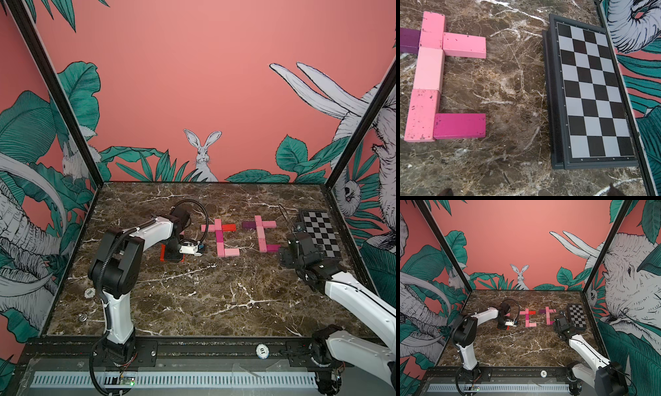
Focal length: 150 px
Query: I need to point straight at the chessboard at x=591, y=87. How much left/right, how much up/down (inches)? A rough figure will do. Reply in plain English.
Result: Depth aside, aligning with the chessboard at x=591, y=87 needs a move of 4 inches to the right and 0 inches up.
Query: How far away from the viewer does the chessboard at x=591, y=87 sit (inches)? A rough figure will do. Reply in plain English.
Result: The chessboard at x=591, y=87 appears at a camera distance of 10 inches.
